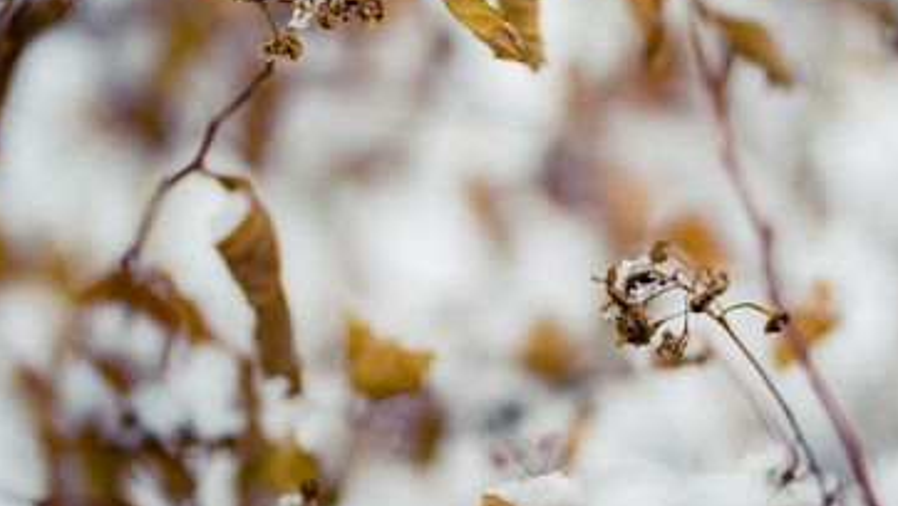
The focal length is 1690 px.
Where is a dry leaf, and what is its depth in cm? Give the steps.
Position in the image: (261, 284)
Edge pixels: (231, 177), (291, 390)
Span in the image = √((291 - 231)² + (390 - 177)²) = 221 px
Physical span ≈ 3.4 cm
Depth = focal length · physical span / span in the image = 1690 · 3.4 / 221 = 26.0 cm
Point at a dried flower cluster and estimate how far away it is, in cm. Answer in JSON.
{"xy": [308, 8], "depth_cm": 22.6}
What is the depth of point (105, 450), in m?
0.330
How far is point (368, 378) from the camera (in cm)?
28.7
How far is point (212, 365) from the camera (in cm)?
32.9
